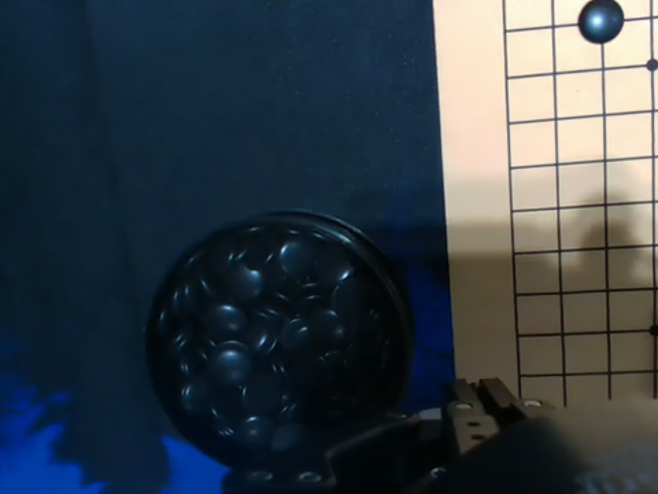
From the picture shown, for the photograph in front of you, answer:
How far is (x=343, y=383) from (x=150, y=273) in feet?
0.427

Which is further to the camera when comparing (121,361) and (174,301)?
(121,361)

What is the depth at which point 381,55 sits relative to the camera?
1.048 feet

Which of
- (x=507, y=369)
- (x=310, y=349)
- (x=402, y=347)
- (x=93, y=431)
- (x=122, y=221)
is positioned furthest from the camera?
(x=93, y=431)

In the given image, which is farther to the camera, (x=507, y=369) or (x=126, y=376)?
(x=126, y=376)

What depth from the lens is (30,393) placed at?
38.2 cm

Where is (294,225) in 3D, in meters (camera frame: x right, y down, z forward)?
(-0.017, -0.010, 0.297)

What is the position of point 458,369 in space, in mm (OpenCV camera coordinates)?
(72, 68, 339)

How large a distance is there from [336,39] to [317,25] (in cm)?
1.2

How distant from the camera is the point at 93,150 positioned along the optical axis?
35.2cm

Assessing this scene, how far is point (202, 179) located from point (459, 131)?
142 millimetres

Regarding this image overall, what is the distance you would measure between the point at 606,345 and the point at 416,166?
14.0cm

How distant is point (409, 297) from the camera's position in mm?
337

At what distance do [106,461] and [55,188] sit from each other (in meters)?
0.163

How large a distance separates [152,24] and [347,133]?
0.118 metres

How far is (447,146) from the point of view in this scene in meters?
0.321

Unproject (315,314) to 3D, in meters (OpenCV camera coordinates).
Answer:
(-0.006, 0.034, 0.308)

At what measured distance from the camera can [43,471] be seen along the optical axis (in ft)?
1.276

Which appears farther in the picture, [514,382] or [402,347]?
[514,382]

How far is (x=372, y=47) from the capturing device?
0.320m

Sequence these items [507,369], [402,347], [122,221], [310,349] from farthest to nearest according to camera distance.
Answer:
1. [122,221]
2. [507,369]
3. [310,349]
4. [402,347]

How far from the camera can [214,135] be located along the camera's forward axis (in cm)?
34.0

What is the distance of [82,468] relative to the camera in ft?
1.261
